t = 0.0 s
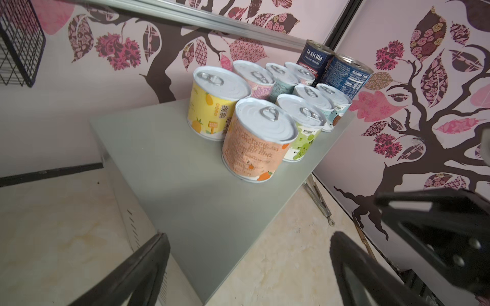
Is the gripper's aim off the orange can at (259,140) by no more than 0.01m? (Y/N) N.
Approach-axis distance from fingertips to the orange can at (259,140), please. About 0.09m along the axis.
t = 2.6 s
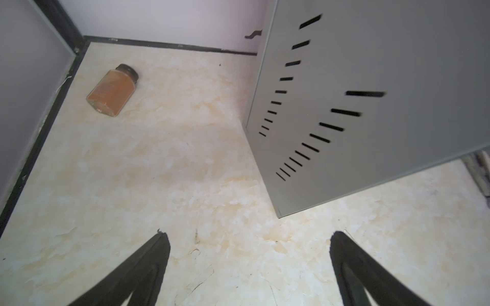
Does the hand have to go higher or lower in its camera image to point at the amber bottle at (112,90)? The gripper should go up.
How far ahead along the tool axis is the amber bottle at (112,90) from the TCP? About 0.30m.
